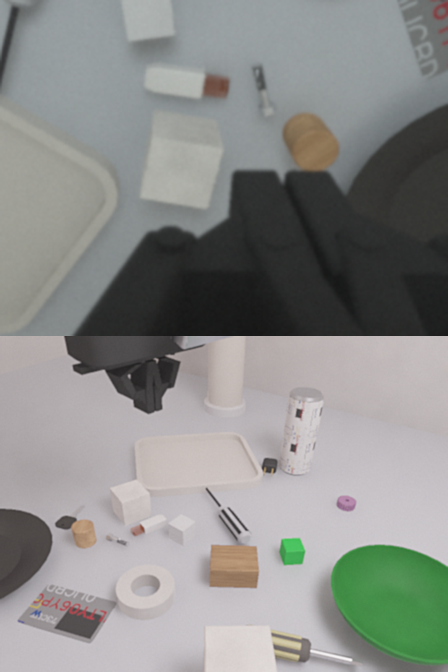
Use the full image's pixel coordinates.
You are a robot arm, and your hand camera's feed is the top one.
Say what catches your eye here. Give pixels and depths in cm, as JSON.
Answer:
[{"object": "bolt", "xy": [263, 95], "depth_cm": 27.2}, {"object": "cylinder", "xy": [311, 141], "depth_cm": 26.8}, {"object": "plug", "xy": [185, 82], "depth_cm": 25.8}, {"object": "cube", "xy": [148, 10], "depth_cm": 22.2}, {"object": "block", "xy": [181, 159], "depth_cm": 25.1}]

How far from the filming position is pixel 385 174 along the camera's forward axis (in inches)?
11.96

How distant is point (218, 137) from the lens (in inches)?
10.37

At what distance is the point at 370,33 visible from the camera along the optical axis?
10.58 inches

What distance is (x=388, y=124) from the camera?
0.984 ft

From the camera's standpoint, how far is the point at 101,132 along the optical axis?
28.0cm

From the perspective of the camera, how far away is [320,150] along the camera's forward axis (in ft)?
0.89

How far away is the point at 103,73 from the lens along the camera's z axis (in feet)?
0.86

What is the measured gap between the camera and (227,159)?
30.0cm
